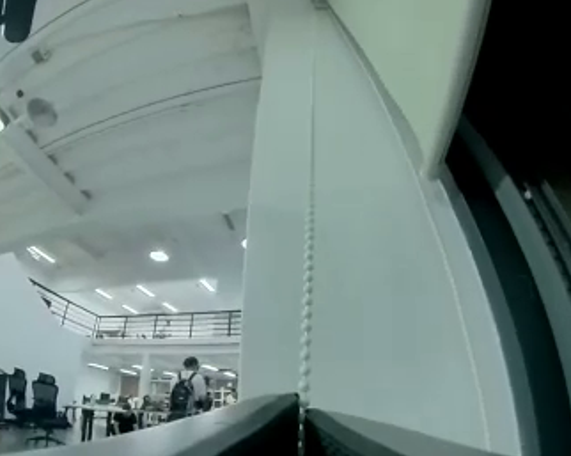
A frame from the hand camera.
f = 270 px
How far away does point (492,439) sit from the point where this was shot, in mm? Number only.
142
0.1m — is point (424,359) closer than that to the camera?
no
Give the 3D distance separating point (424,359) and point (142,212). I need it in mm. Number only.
2027
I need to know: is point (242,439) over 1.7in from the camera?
yes
